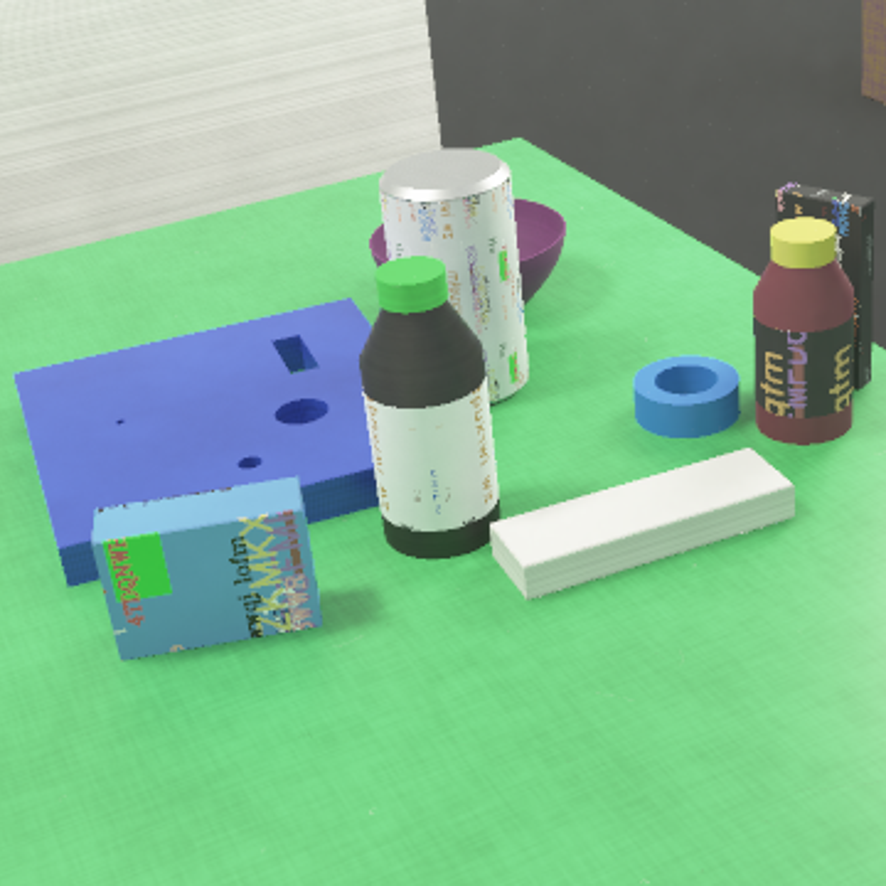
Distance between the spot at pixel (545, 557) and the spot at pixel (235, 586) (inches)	5.1
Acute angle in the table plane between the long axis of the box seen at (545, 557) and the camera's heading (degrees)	73
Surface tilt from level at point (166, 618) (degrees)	90
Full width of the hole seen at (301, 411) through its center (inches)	1.1
